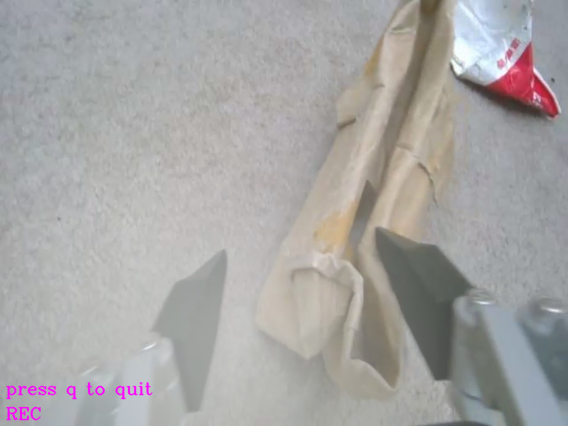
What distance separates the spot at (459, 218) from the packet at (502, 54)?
0.164 m
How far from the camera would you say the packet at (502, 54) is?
0.277 m
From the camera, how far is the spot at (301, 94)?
0.219 m
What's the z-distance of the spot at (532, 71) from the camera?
0.268 m
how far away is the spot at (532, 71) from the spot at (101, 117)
0.358 m
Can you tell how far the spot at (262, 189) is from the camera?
0.173 m
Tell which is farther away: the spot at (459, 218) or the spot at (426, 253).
the spot at (459, 218)
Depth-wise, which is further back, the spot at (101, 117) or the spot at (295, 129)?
the spot at (295, 129)
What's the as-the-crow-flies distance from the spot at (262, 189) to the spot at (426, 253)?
0.101 m
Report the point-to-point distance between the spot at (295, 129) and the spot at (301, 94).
0.030 m
